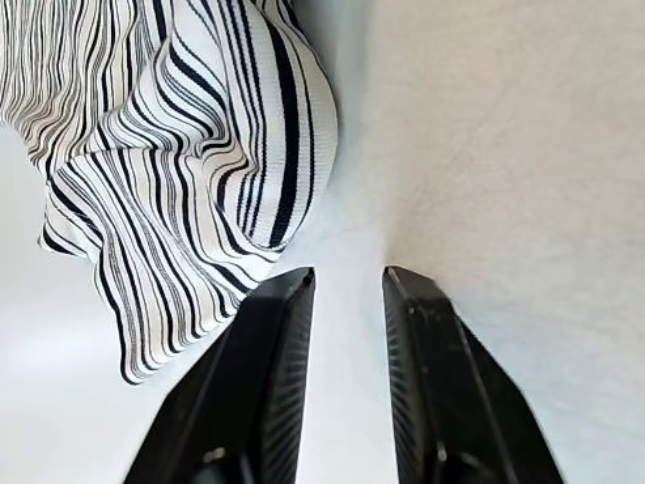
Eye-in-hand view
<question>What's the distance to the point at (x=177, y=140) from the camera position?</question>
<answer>14.3 centimeters.</answer>
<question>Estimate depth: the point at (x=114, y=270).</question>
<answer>18.6 centimeters.</answer>
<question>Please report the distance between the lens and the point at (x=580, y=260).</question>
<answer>7.2 centimeters.</answer>
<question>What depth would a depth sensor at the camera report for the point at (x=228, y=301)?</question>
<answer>13.9 centimeters.</answer>
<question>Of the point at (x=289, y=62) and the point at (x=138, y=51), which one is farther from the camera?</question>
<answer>The point at (x=138, y=51).</answer>
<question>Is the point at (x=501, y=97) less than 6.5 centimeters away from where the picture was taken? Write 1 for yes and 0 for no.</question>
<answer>0</answer>
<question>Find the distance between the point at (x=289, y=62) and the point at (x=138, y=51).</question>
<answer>10.4 centimeters.</answer>
